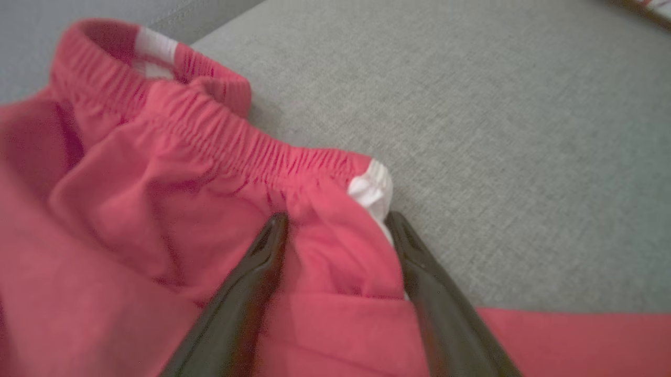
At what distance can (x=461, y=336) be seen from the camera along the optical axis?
0.057m

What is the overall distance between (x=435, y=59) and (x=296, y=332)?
0.489 feet

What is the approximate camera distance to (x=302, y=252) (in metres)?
0.091

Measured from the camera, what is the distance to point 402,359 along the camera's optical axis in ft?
0.240

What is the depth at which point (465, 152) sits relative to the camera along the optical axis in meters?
0.114

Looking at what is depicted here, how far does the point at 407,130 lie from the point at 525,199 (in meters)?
0.058

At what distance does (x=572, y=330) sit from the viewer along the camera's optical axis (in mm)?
76

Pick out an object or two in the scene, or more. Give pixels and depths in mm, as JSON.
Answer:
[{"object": "elastic waistband", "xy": [220, 136], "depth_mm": 99}]

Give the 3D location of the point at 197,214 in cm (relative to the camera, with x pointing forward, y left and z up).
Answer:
(9.8, 5.2, -0.6)

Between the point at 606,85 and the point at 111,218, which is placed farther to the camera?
the point at 606,85

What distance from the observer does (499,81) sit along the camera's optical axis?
13.2cm

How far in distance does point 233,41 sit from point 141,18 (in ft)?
0.587

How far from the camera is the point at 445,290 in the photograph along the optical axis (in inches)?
2.71

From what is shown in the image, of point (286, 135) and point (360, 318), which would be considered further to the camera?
point (286, 135)

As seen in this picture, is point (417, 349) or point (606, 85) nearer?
point (417, 349)

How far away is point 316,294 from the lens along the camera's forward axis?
0.082 metres

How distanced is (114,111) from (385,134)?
0.369 ft

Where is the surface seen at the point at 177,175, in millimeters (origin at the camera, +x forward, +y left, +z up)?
(94, 58, 9)
